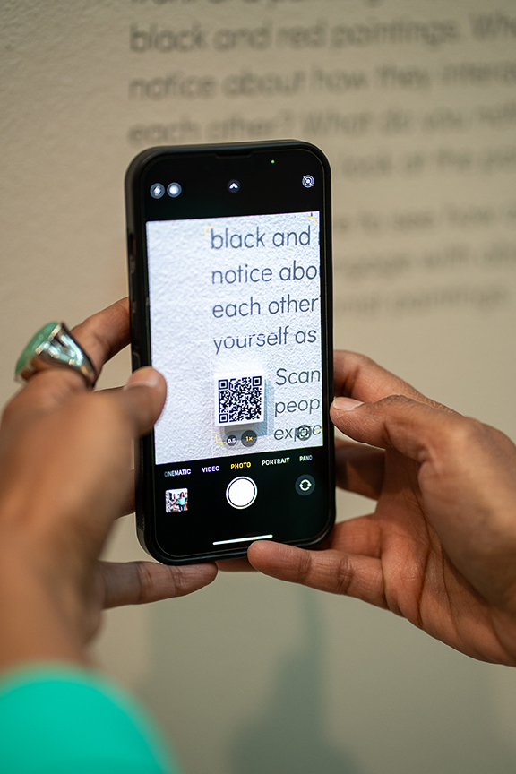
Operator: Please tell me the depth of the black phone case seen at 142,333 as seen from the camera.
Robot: 13.0 inches
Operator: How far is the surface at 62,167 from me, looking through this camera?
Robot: 16.0 inches
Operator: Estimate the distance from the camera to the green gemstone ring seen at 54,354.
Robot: 12.3 inches
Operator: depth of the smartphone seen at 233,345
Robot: 13.5 inches
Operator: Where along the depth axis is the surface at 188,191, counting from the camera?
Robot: 13.0 inches
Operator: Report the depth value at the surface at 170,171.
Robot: 12.9 inches
